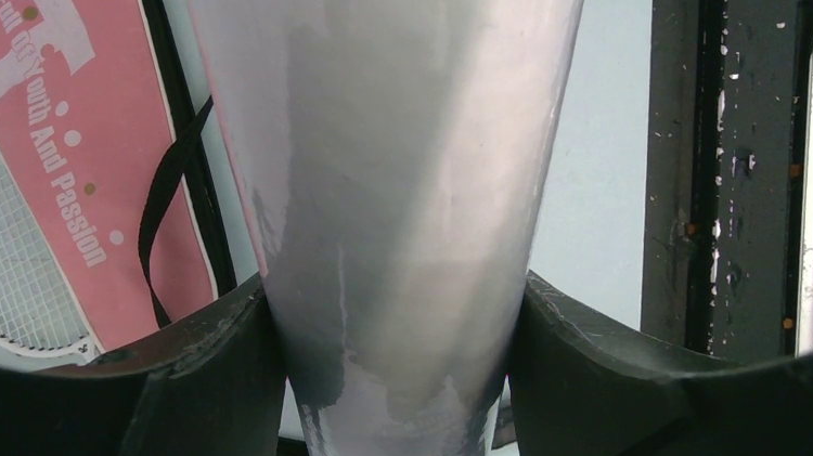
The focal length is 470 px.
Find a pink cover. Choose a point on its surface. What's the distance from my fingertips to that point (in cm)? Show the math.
Where the fingertips would meet: pixel (398, 265), depth ≈ 14.9 cm
Pink cover: pixel (48, 44), depth ≈ 34.5 cm
Ahead = object depth - fingertip depth = 34.5 - 14.9 = 19.6 cm
Right of the fingertips ≈ -26.4 cm
Down from the fingertips ≈ -14.1 cm
Straight-line distance = √(ahead² + right² + down²) = √(19.6² + (-26.4)² + (-14.1)²) = 35.8 cm
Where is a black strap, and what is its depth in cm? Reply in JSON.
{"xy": [169, 172], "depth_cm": 32.2}
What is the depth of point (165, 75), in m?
0.34
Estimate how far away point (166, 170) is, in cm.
32.1
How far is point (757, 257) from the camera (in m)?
0.28
